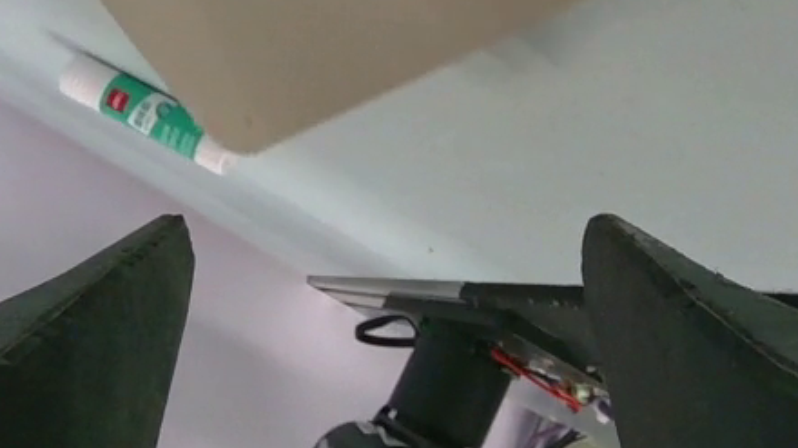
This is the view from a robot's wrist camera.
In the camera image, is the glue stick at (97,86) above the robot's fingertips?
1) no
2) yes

2

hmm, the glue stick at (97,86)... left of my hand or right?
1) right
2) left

2

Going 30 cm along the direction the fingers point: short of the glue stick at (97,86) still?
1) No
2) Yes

1

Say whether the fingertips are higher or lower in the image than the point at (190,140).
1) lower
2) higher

1

